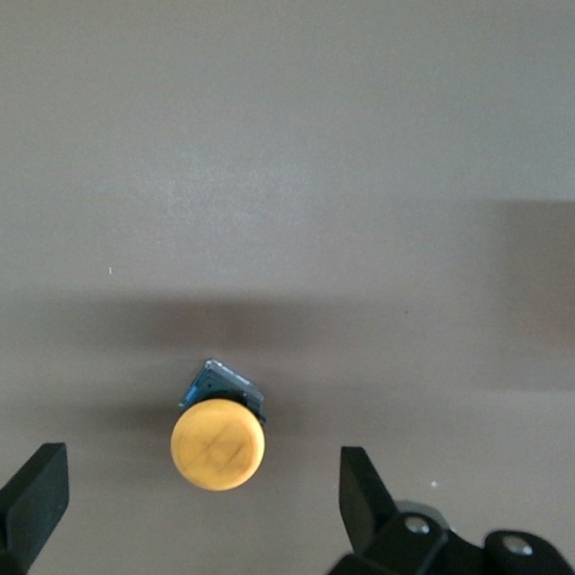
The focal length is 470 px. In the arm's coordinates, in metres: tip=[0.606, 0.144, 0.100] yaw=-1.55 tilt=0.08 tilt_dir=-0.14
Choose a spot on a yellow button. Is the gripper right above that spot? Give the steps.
Yellow button: pixel (217, 446)
Spot straight below the gripper: (211, 433)
Error right in the image ~ 0.003 m
Error up in the image ~ -0.006 m
Image right, in the arm's axes = (cos(yaw), sin(yaw)) = (cos(-1.55), sin(-1.55)) = (0.021, -1.000)
Image up, in the arm's axes = (-sin(yaw), cos(yaw)) = (1.000, 0.021)
Move = error right * image right + error up * image up = 0.003 * (0.021, -1.000) + (-0.006) * (1.000, 0.021) = (-0.006, -0.003) m
Target = tip + move = (0.606, 0.144) + (-0.006, -0.003) = (0.600, 0.141) m
Distance to move = sqrt((-0.006)**2 + (-0.003)**2) = 0.007 m
Lined up (within 0.02 m)? 0.007 < 0.02, so yes
